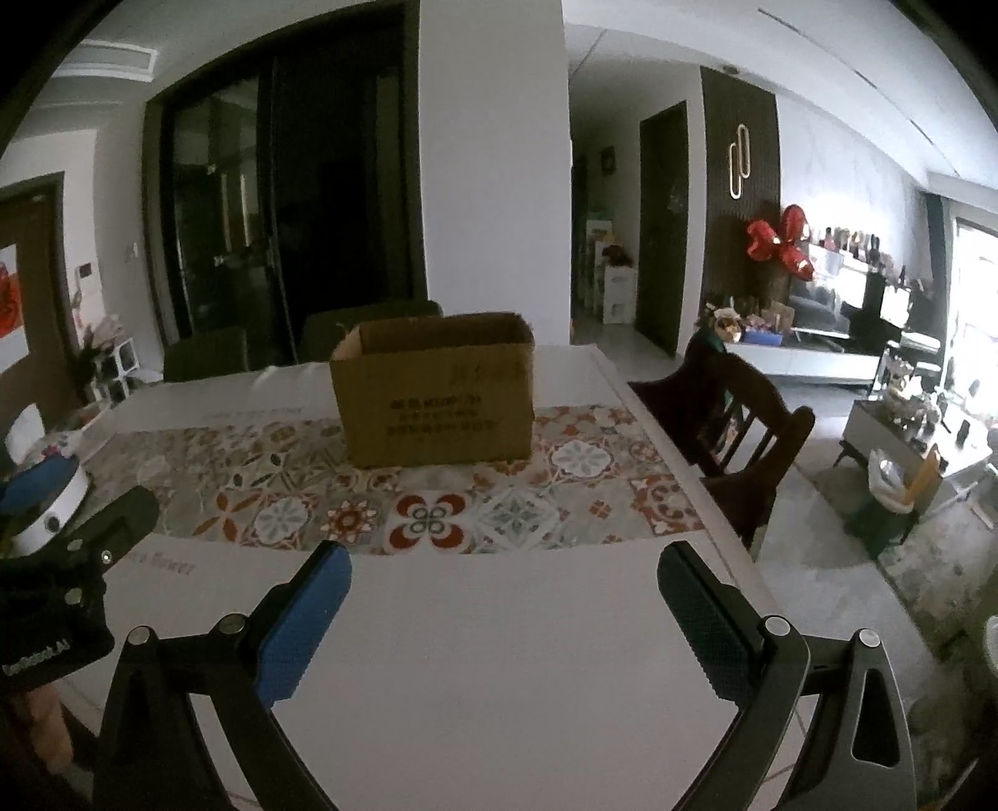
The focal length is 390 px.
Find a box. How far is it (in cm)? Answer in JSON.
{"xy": [424, 390], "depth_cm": 41.4}
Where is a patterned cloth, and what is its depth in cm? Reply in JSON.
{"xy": [279, 485], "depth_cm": 43.5}
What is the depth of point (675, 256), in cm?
257.6
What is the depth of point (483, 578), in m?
0.323
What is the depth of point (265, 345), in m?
1.651
